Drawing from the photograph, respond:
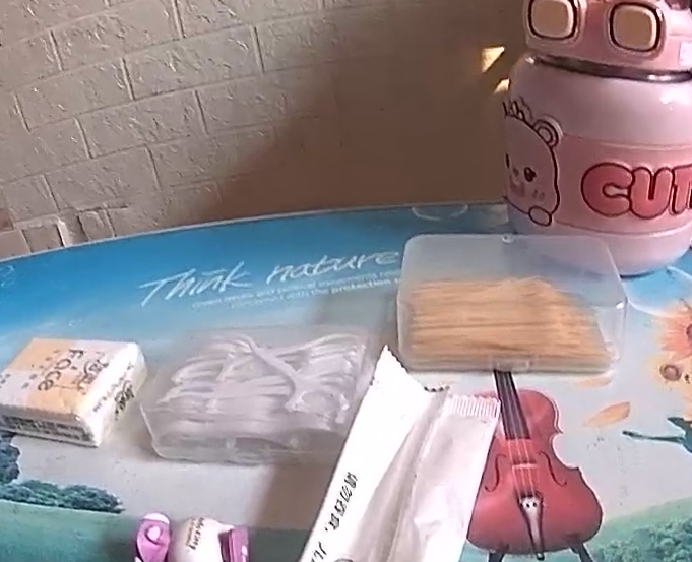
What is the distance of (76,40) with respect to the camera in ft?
2.679

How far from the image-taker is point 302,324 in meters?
0.286

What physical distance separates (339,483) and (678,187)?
20.4cm

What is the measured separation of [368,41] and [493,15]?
169mm

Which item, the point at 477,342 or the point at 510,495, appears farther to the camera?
the point at 477,342

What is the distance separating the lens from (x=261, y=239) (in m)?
0.370

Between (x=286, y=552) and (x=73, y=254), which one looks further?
(x=73, y=254)

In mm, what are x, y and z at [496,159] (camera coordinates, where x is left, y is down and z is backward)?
(-215, -182, -876)

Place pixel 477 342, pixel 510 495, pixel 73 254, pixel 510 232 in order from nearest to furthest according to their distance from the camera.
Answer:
pixel 510 495 → pixel 477 342 → pixel 510 232 → pixel 73 254

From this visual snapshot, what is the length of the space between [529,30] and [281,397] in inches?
7.30

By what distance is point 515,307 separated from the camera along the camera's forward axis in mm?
255

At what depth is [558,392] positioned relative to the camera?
0.226m

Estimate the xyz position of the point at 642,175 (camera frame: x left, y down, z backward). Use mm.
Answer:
(-130, -51, -252)

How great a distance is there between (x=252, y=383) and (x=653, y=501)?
145 mm

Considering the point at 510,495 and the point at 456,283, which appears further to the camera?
the point at 456,283

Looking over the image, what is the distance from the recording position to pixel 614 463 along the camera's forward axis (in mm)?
192

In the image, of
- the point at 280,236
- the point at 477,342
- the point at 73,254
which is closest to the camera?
the point at 477,342

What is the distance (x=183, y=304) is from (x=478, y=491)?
18.9 cm

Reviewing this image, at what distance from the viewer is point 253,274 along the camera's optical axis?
334 mm

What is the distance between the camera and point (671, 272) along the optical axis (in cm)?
29.2

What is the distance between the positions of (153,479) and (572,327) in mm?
174

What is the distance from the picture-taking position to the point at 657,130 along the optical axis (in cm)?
24.5

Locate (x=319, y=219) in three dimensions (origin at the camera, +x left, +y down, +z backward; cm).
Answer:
(1.6, -3.9, -38.4)
